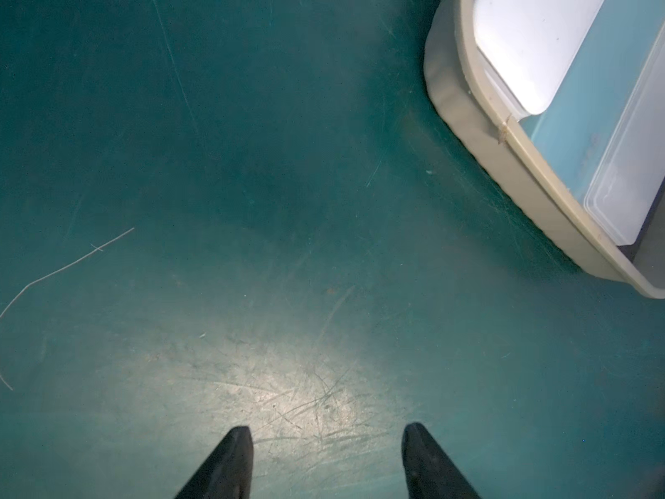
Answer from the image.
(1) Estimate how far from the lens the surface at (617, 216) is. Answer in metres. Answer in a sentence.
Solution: The z-distance from the camera to the surface at (617, 216) is 0.24m.
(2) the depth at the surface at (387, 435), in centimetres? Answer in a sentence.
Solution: The surface at (387, 435) sits 24cm from the camera.
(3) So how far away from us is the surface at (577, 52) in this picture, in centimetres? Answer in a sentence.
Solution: The surface at (577, 52) has a depth from the camera of 22cm.
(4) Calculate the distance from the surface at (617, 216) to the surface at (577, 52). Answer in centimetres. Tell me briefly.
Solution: Straight-line distance, the surface at (617, 216) to the surface at (577, 52): 13cm.
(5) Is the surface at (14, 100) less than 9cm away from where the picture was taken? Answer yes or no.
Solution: no
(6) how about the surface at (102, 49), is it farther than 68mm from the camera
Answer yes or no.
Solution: yes
